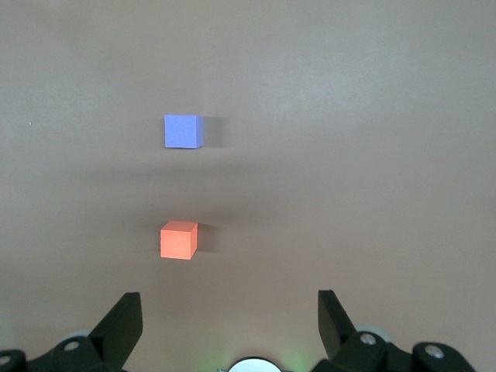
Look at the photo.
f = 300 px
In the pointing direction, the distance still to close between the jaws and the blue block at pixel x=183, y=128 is 0.411 meters.
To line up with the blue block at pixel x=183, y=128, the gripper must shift left.
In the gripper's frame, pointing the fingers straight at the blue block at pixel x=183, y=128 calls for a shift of 0.109 meters left and 0.123 meters up.
